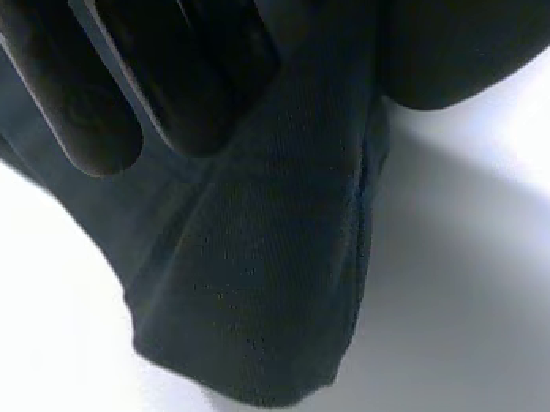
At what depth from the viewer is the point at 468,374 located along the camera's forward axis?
9.78 inches

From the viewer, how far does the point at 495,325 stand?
25.4cm

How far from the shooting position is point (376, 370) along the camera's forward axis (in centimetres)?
25.9

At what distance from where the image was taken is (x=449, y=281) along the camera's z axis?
26.6cm

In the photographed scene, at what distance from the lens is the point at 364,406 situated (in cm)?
25.4

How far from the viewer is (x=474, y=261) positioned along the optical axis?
267 mm

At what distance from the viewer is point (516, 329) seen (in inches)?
9.88

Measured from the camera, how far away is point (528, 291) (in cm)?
25.6
